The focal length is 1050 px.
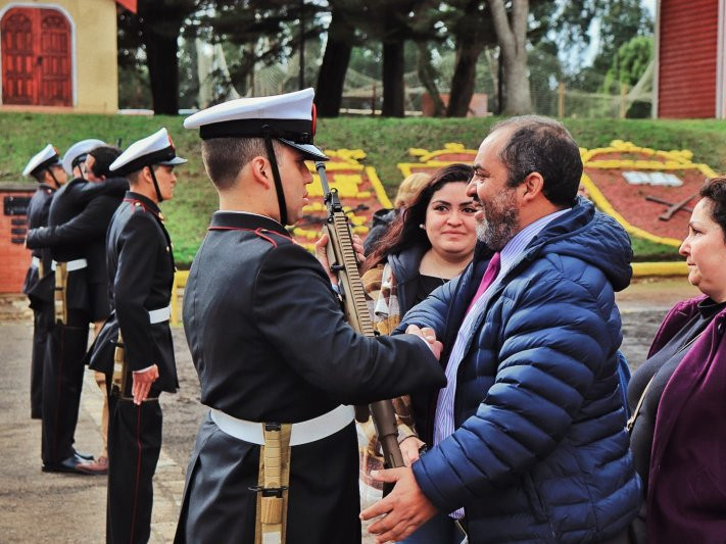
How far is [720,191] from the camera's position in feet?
10.6

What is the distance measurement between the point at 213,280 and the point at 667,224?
652 inches

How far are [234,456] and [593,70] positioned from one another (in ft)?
188

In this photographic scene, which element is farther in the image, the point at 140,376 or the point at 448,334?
the point at 140,376

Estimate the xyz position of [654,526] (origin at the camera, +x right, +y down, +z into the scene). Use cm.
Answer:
(83, 72, 297)

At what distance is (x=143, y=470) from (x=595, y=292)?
3126 mm

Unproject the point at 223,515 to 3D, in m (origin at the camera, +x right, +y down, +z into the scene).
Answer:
(-0.38, 0.66, 2.85)

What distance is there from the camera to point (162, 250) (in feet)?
17.5

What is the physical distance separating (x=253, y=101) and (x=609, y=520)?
1437 millimetres

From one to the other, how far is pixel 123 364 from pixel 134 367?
0.76 feet

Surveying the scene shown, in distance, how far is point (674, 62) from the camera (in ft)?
88.3

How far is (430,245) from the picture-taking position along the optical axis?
180 inches

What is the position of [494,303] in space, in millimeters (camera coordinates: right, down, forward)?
(341, 82, 2707)

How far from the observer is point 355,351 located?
2.62 meters

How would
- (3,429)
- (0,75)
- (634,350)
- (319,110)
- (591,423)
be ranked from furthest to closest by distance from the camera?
(319,110) → (0,75) → (634,350) → (3,429) → (591,423)

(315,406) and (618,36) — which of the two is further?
(618,36)

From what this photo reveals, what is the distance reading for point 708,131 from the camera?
21804 millimetres

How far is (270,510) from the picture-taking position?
2794mm

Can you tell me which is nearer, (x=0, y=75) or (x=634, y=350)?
(x=634, y=350)

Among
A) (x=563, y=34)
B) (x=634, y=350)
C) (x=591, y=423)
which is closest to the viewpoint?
(x=591, y=423)

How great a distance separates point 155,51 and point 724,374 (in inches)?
919

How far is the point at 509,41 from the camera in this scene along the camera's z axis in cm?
2343

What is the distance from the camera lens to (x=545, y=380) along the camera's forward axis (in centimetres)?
250
